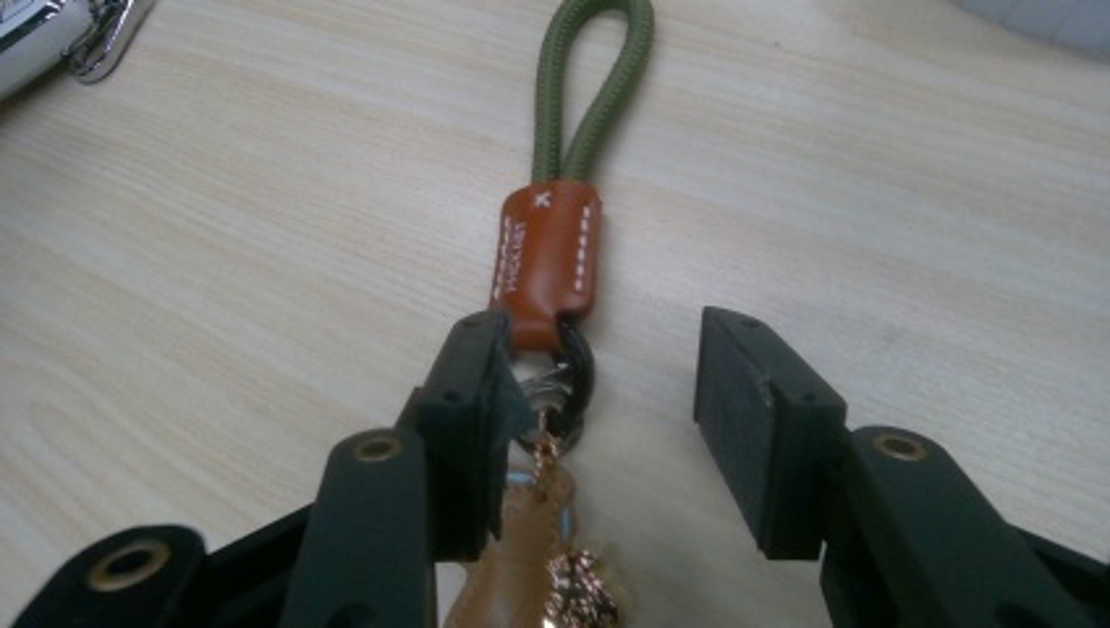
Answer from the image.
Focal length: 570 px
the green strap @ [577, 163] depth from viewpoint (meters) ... 0.143
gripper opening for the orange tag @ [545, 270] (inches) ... 0.9
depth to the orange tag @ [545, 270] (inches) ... 5.1
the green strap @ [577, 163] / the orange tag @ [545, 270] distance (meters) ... 0.032
